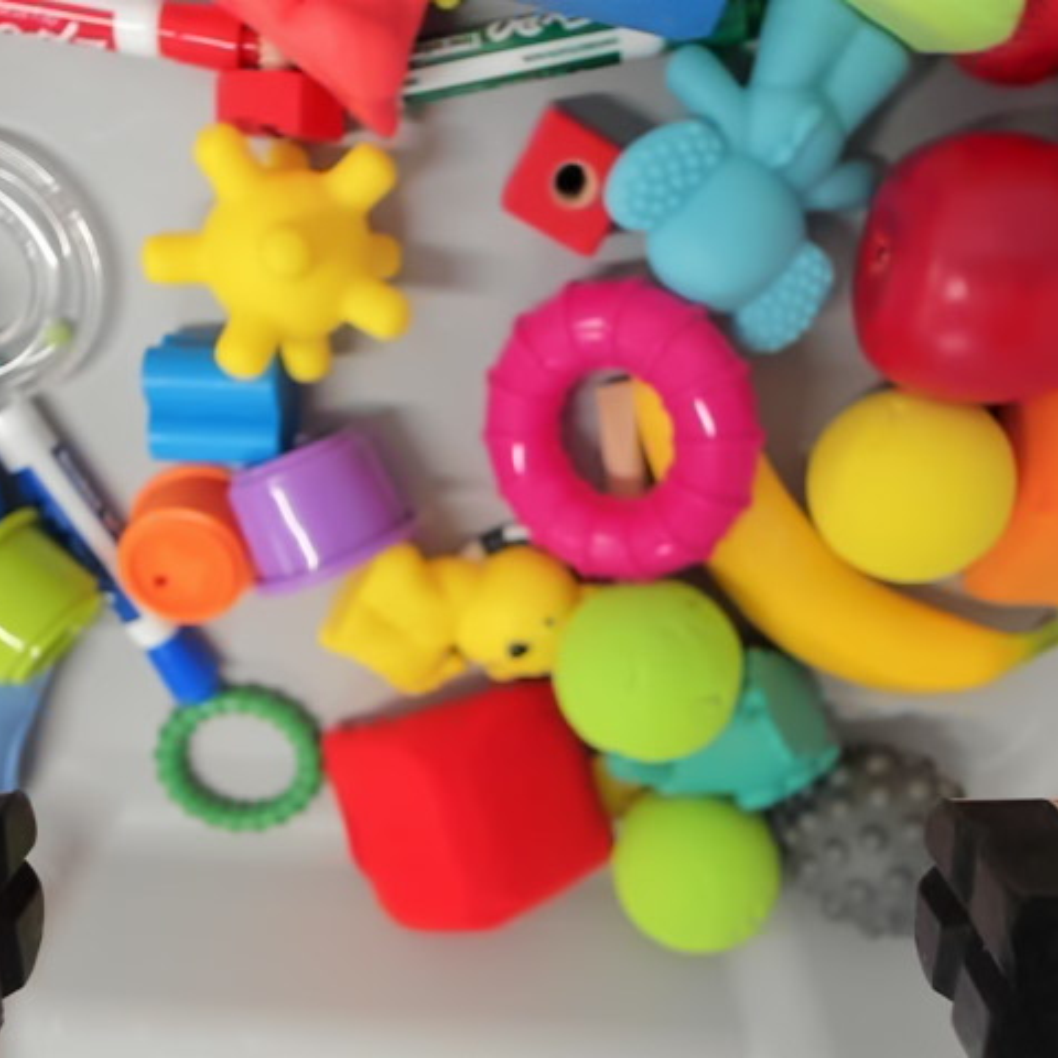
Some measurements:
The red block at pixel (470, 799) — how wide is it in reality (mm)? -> 97mm
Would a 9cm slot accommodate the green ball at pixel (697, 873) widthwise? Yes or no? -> yes
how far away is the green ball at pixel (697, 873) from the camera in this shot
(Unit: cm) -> 38.6cm
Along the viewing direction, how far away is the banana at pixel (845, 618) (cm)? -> 36.3cm
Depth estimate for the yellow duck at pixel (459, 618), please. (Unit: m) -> 0.377m
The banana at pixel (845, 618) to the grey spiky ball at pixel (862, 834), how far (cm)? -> 7.6cm
